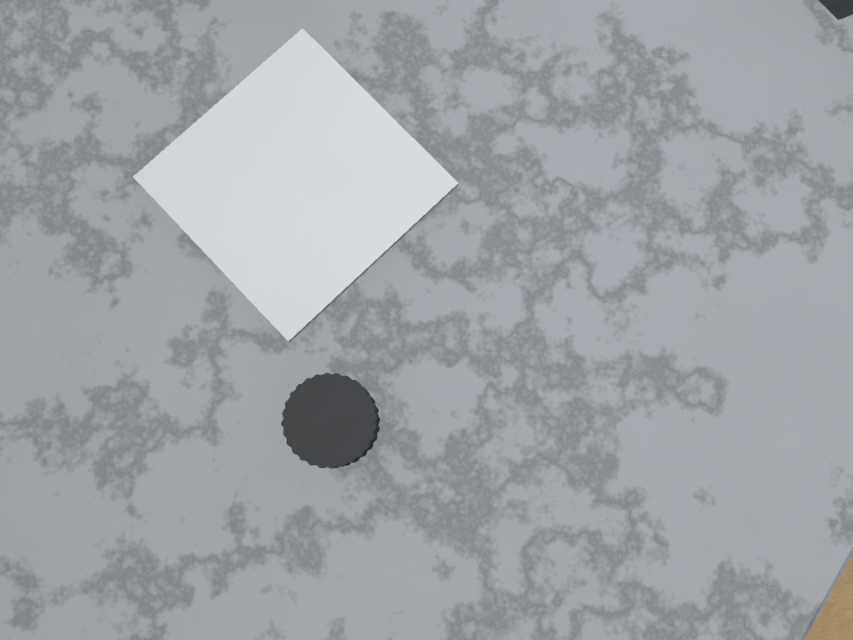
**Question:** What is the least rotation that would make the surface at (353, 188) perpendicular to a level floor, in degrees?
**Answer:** 90

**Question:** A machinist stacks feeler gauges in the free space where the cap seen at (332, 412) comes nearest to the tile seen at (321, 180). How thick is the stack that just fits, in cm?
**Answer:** 1.6

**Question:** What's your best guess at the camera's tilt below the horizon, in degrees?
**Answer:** 81

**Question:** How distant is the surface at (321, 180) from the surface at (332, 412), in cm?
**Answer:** 8.0

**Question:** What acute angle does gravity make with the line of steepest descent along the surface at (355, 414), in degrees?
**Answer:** 90

